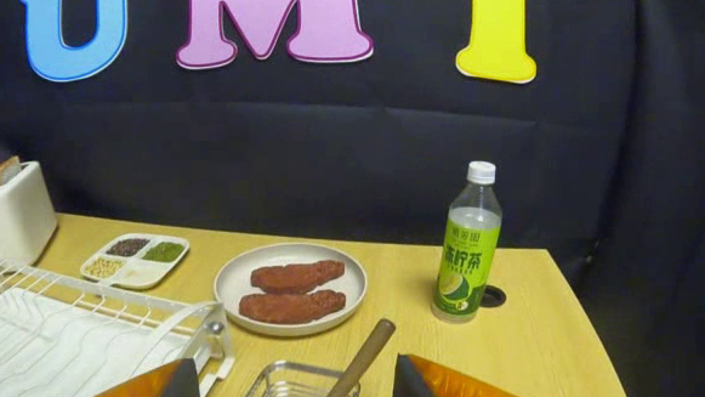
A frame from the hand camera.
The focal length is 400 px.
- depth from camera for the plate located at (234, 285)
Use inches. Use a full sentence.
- The camera's distance to the plate located at (234, 285) comes out to 19.5in.
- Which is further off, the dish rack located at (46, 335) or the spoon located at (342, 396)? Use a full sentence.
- Out of the dish rack located at (46, 335) and the spoon located at (342, 396), the one further from the camera is the dish rack.
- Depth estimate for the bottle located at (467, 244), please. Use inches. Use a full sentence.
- In this image, the depth of the bottle located at (467, 244) is roughly 15.8in.
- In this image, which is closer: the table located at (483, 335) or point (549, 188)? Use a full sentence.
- Of the table located at (483, 335) and point (549, 188), the lower depth value goes to the table located at (483, 335).
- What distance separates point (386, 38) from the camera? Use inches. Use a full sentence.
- The scene depth at point (386, 38) is 24.2in.
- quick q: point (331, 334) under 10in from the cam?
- no
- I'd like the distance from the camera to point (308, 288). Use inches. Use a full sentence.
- The camera is separated from point (308, 288) by 19.4in.
